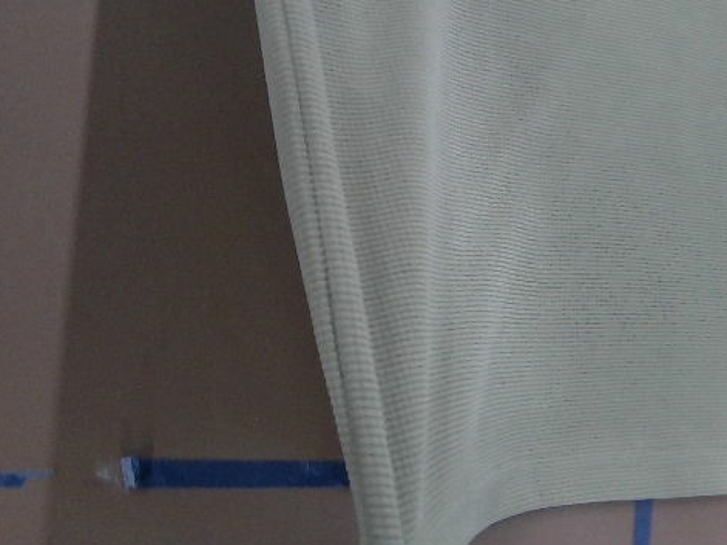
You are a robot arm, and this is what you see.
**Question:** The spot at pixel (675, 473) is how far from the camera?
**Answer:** Roughly 337 millimeters.

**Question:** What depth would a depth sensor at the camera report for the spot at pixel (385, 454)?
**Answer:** Roughly 182 millimeters.

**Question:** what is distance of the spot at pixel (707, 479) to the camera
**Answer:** Roughly 344 millimeters.

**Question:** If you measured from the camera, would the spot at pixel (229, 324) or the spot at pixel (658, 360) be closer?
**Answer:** The spot at pixel (229, 324).

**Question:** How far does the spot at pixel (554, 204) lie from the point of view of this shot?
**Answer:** Roughly 313 millimeters.

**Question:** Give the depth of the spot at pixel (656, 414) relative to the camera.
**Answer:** Roughly 333 millimeters.

